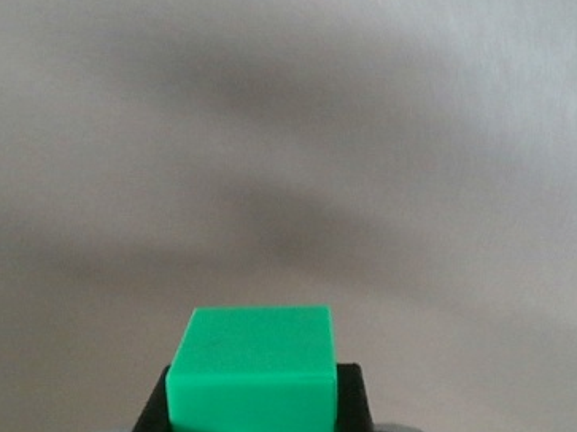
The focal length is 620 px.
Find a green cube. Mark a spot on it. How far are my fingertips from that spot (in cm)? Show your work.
Where the fingertips would meet: pixel (262, 396), depth ≈ 16.4 cm
Green cube: pixel (251, 385), depth ≈ 11.5 cm
Ahead = object depth - fingertip depth = 11.5 - 16.4 = -4.9 cm
Right of the fingertips ≈ 0.1 cm
Down from the fingertips ≈ -2.0 cm
Straight-line distance = √(ahead² + right² + down²) = √((-4.9)² + 0.1² + (-2.0)²) = 5.3 cm
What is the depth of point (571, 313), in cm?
25.2
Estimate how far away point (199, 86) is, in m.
0.256
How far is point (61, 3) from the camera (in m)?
0.258
